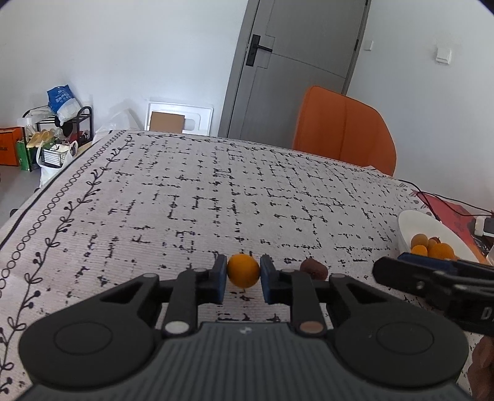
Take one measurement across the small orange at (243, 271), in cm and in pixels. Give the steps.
Actual span ≈ 2.2 cm
Edge pixels: (238, 253), (248, 288)
Span in the image = √((248 - 238)² + (288 - 253)²) = 36 px
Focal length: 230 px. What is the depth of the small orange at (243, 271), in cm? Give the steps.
Depth = focal length × actual span / span in the image = 230 × 2.2 / 36 = 14.1 cm
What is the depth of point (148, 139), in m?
0.371
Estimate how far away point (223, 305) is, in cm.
15.8
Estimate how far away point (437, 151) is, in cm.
78.0
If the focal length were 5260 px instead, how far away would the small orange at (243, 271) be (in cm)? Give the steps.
Depth = focal length × actual span / span in the image = 5260 × 2.2 / 36 = 321.4 cm
